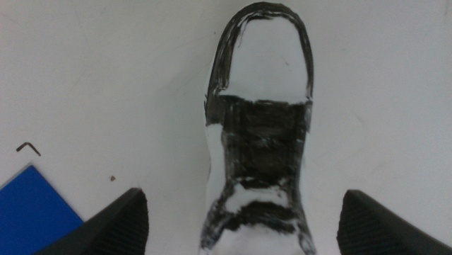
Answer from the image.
Operator: How close are the fingertips to the sneaker at <258, 142>, distance-wise, in centimeters? No need to be exact. Digits only.
Robot: 4
